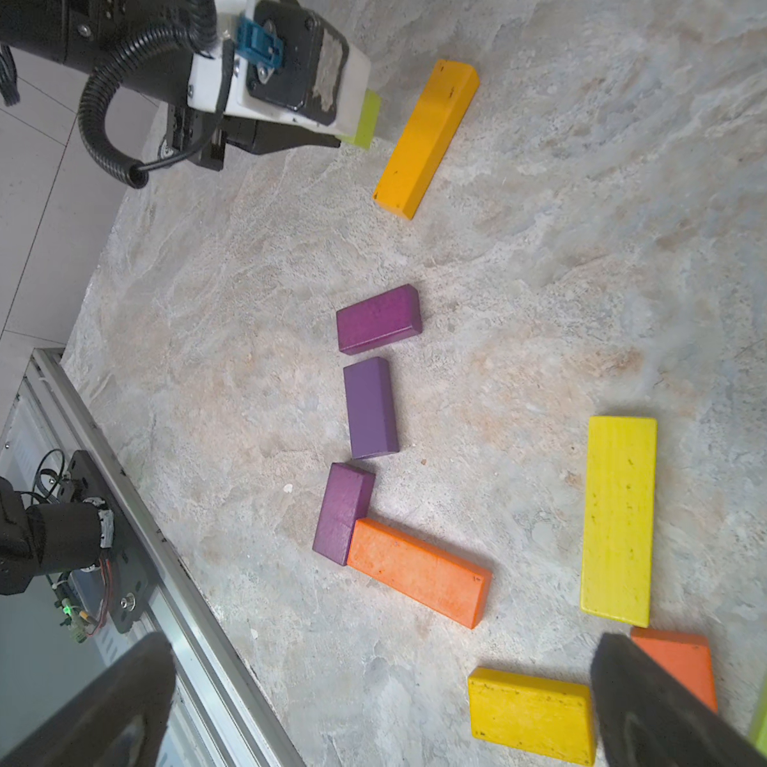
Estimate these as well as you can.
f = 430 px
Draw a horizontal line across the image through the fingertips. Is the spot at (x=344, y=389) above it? yes
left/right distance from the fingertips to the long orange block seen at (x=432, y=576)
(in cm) right 2.8
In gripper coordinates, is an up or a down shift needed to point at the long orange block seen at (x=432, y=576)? down
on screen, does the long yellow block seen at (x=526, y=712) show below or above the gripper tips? below
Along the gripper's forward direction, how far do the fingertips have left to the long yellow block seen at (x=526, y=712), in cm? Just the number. 7.0
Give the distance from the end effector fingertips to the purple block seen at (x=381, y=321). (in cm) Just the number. 22.5
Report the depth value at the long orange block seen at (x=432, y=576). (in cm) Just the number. 25.4
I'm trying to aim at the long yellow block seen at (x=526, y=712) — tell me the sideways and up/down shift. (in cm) right 7.3, down 14.1
